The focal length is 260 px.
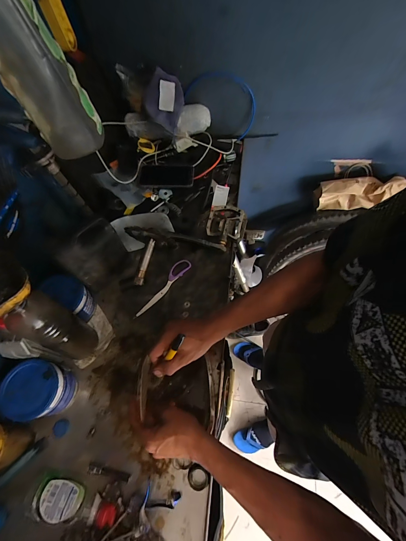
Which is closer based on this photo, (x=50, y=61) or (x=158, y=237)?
(x=50, y=61)

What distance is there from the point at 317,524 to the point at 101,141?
520 millimetres

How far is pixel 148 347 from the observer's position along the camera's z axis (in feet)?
2.040

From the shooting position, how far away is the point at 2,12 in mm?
192

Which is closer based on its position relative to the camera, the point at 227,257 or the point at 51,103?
the point at 51,103

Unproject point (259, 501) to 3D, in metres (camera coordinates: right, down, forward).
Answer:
(0.075, 0.306, 0.340)

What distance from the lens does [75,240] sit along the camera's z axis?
1.704 ft

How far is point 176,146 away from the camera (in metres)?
0.758

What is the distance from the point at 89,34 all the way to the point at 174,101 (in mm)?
243

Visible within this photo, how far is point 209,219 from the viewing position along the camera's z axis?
0.697 metres

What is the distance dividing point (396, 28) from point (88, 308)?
94.4 cm

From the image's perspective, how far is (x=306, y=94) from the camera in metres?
0.763

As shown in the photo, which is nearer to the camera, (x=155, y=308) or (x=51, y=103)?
(x=51, y=103)

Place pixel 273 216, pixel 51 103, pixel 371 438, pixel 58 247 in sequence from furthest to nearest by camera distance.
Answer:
1. pixel 273 216
2. pixel 58 247
3. pixel 51 103
4. pixel 371 438

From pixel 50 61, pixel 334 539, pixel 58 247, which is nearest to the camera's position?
pixel 50 61

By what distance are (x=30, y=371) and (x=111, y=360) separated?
0.157 meters

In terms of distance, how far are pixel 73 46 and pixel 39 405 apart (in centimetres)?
78.1

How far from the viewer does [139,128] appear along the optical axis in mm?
756

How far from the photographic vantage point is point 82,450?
0.513 m

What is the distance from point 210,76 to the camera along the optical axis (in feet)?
2.382

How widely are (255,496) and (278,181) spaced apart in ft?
3.161

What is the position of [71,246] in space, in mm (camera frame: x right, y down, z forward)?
(-265, -48, 515)

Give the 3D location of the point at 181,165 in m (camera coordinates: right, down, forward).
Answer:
(-0.064, -0.309, 0.755)
